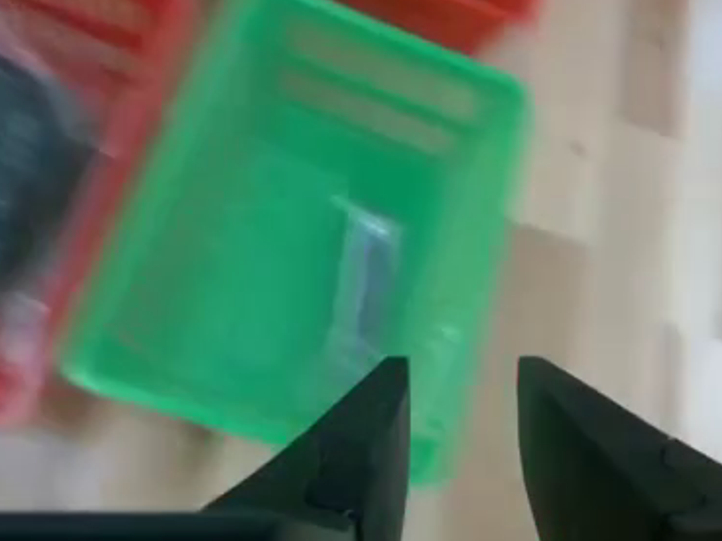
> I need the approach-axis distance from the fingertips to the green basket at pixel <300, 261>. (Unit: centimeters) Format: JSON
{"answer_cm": 14.5}
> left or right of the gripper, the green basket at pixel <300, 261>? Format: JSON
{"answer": "left"}
